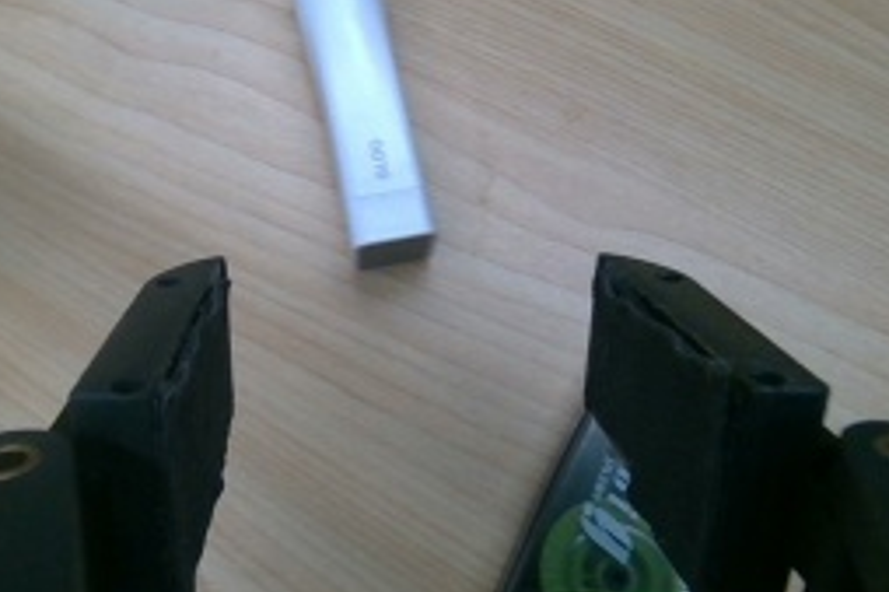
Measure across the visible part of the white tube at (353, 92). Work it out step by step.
Real span ≈ 1.9 cm
Edges: (322, 99), (398, 83)
Apparent span = √((398 - 322)² + (99 - 83)²) = 78 px
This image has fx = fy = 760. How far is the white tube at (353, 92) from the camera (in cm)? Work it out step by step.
Depth = focal length · real span / apparent span = 760 · 1.9 / 78 = 18.5 cm
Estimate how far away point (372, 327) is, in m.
0.186
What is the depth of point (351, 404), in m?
0.179
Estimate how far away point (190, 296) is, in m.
0.089
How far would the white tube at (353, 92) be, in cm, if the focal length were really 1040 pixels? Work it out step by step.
Depth = focal length · real span / apparent span = 1040 · 1.9 / 78 = 25.3 cm
